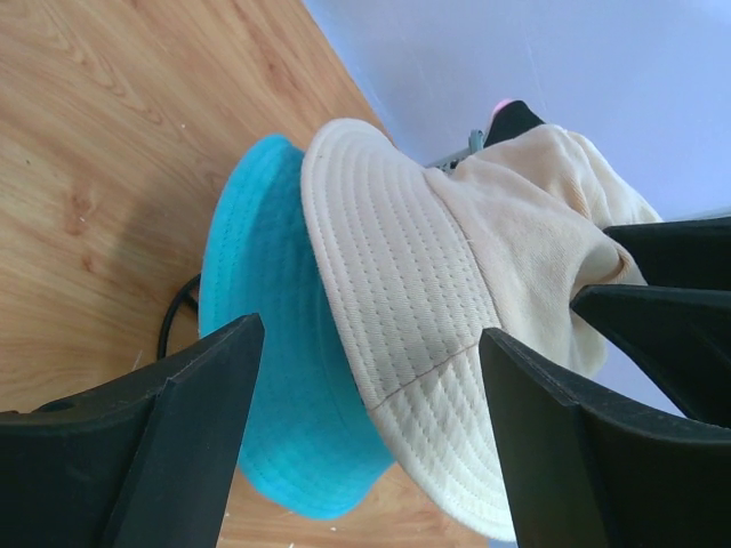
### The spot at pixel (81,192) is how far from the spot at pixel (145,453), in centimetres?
24.1 cm

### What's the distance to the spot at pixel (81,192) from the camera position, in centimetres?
26.0 cm

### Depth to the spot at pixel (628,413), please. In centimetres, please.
7.9 cm

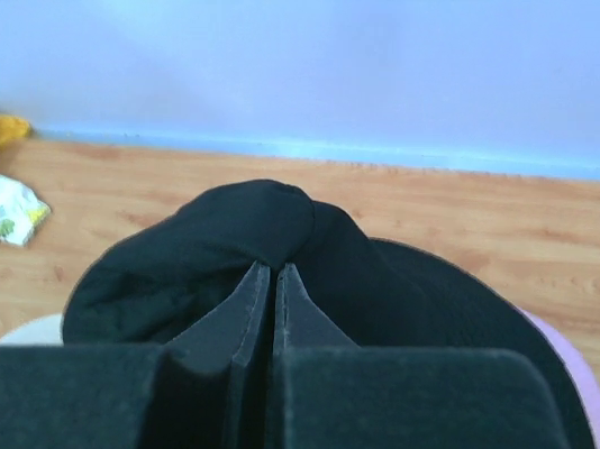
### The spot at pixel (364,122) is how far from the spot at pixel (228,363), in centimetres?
58.5 cm

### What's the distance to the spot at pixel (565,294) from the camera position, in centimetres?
51.6 cm

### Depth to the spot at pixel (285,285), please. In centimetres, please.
11.9 cm

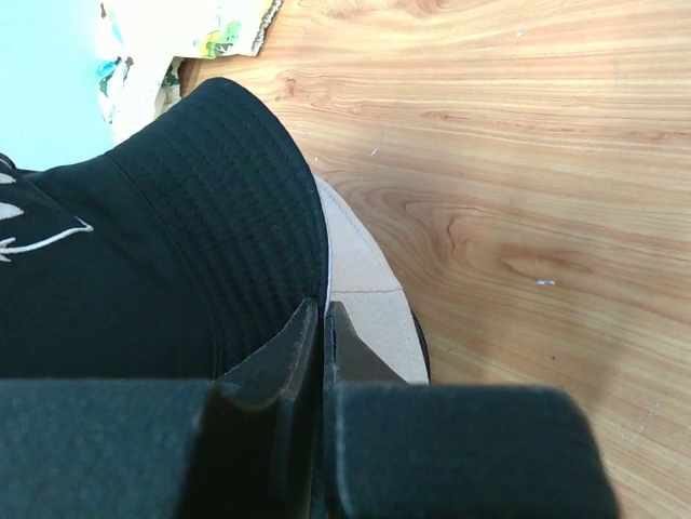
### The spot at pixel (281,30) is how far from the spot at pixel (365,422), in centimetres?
49.5 cm

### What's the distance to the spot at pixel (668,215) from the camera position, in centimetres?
20.3 cm

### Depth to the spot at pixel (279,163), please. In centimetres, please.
18.5 cm

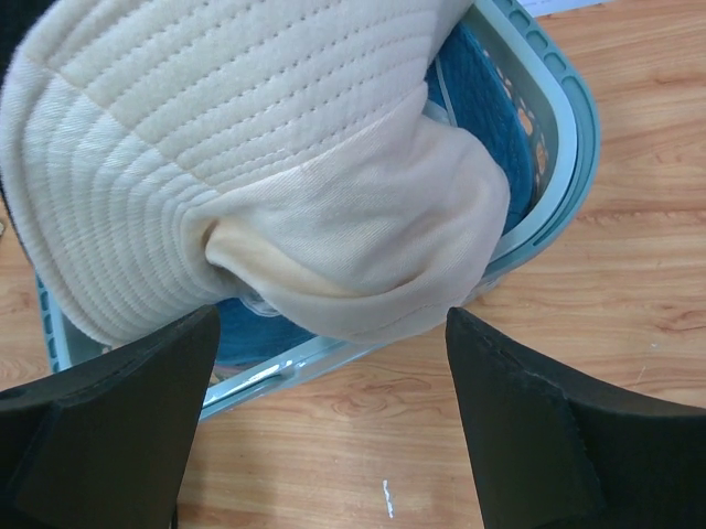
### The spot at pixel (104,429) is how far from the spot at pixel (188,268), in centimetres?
14.0 cm

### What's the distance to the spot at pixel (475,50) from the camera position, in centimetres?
22.2 cm

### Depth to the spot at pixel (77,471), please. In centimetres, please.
7.3 cm

